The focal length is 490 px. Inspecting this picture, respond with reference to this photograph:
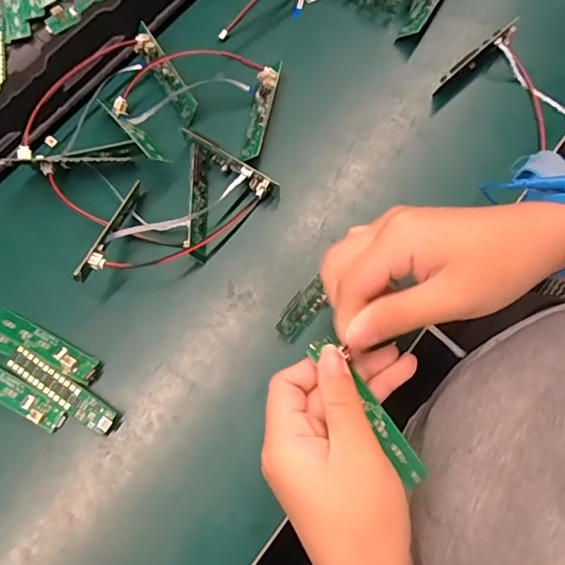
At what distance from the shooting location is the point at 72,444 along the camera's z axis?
1.020 ft

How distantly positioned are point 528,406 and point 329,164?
0.679 feet

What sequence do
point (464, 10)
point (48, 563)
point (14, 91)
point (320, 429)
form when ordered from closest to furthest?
point (320, 429)
point (48, 563)
point (14, 91)
point (464, 10)

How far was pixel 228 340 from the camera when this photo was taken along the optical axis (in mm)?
325

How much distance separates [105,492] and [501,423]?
24.6 centimetres

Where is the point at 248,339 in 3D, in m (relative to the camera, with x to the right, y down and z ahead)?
(-0.022, 0.038, 0.325)

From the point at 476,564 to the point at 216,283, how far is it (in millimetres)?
224

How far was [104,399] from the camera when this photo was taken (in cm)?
31.8

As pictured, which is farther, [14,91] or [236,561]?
[14,91]

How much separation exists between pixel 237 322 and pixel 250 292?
23 mm

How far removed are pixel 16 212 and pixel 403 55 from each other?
32.0 cm

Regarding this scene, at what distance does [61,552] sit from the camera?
0.29 m

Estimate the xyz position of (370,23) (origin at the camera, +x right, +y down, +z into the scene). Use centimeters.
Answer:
(7.3, -21.4, 40.5)

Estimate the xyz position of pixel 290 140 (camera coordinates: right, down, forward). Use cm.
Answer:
(0.6, -10.5, 36.1)

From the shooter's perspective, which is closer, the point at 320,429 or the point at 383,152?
the point at 320,429

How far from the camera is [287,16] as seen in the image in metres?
0.40

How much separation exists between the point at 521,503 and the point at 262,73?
32.4cm

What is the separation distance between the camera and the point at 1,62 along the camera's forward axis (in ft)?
1.24

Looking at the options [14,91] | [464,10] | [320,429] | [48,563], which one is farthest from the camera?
[464,10]

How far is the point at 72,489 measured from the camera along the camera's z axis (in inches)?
11.90

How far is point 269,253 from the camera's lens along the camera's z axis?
13.55 inches

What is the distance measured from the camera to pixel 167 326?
0.33 metres

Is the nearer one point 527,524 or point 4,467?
point 527,524
